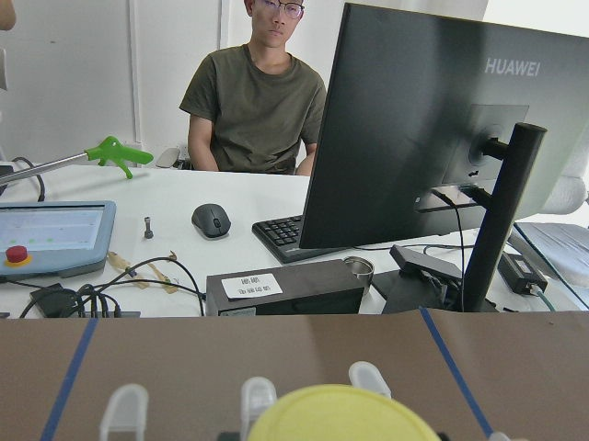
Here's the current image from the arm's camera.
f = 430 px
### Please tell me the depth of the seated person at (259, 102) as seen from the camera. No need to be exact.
146 centimeters

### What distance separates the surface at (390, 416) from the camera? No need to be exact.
17 centimeters

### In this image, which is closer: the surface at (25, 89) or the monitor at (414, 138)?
the monitor at (414, 138)

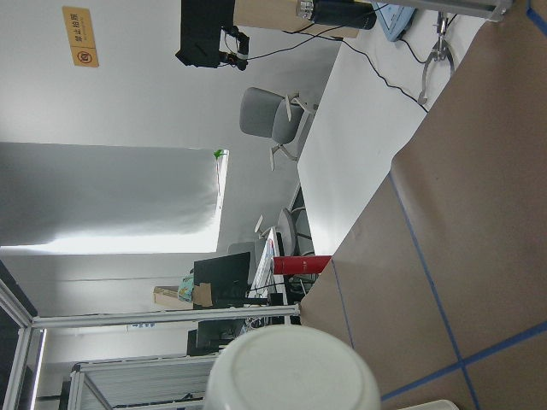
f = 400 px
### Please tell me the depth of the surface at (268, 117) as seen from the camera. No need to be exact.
279 centimeters

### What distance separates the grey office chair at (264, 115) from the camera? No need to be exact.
277 centimeters

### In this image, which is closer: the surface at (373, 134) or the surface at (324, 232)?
the surface at (373, 134)

